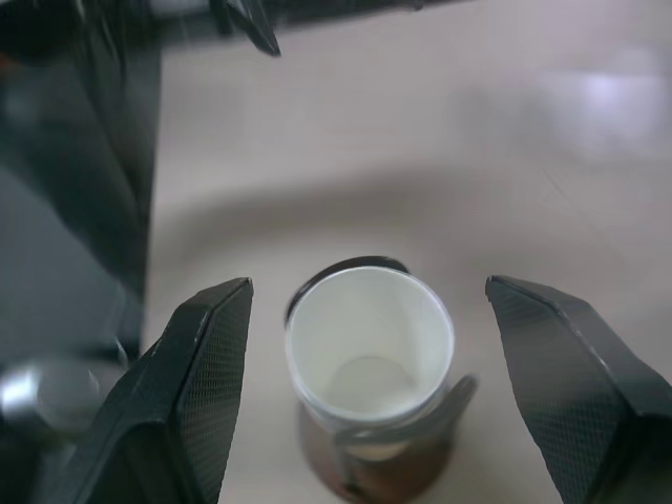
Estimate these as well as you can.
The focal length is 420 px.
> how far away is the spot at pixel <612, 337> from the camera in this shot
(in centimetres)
6.8 cm.
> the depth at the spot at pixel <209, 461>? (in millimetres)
71 mm.
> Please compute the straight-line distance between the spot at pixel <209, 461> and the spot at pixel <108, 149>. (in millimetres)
976 mm.
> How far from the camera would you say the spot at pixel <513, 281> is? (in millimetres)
93 mm.
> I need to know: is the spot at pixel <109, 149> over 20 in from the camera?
Yes.
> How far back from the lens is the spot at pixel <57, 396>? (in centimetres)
41.8 cm.
